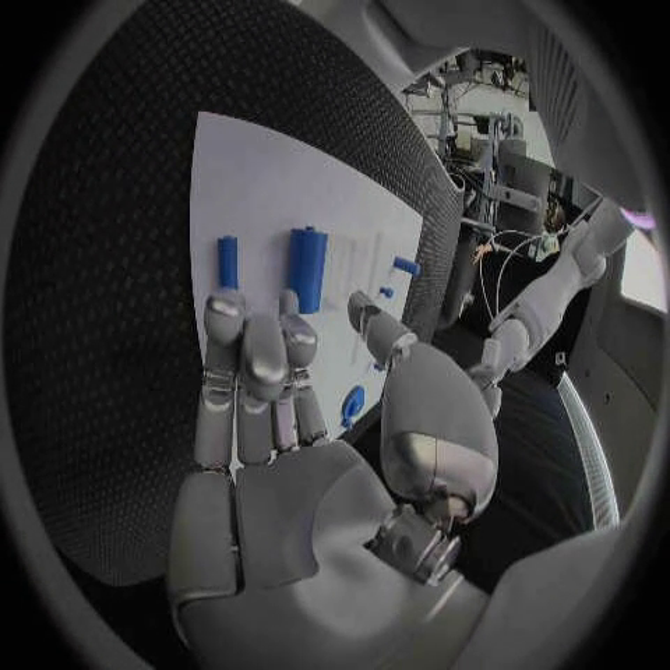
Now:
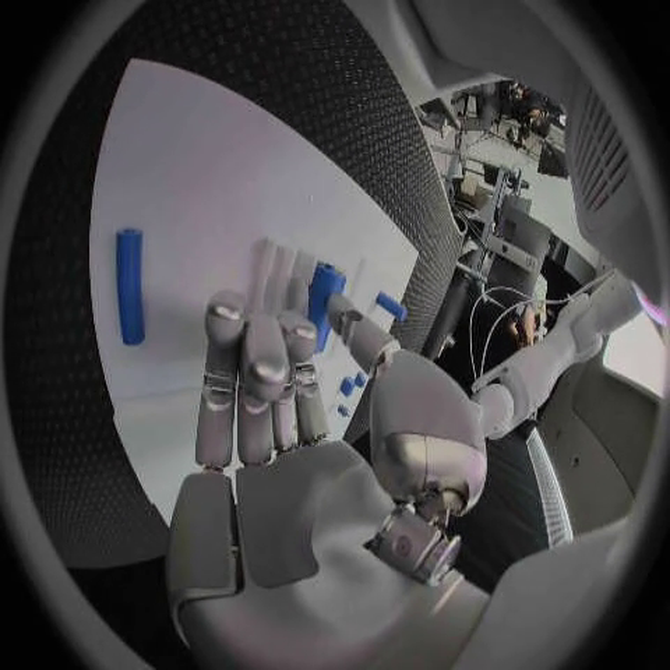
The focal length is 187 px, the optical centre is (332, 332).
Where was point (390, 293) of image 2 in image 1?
[404, 256]
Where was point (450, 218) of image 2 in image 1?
[447, 180]
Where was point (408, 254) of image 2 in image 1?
[414, 220]
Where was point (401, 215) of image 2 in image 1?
[402, 189]
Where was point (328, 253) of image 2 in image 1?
[353, 233]
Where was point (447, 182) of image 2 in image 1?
[441, 142]
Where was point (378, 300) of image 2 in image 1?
[396, 264]
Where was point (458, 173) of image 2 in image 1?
[450, 131]
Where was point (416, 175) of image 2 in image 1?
[410, 152]
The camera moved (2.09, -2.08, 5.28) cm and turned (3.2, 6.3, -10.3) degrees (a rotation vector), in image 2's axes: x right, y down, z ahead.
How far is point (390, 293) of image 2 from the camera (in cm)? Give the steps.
Same point in image 1: (404, 256)
Lens distortion: too large to triangulate
Depth: about 28.5 cm
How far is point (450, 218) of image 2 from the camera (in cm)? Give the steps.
Same point in image 1: (447, 180)
Lens distortion: too large to triangulate
Depth: about 37.2 cm
